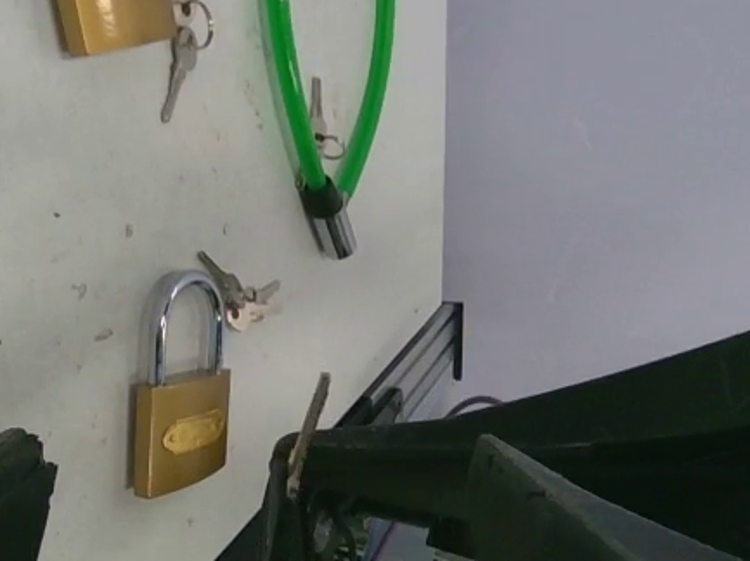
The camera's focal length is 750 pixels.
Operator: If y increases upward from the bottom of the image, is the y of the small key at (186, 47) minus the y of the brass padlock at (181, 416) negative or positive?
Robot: positive
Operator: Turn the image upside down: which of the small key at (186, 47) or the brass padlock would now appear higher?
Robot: the brass padlock
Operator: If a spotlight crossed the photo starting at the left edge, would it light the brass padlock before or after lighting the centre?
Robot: before
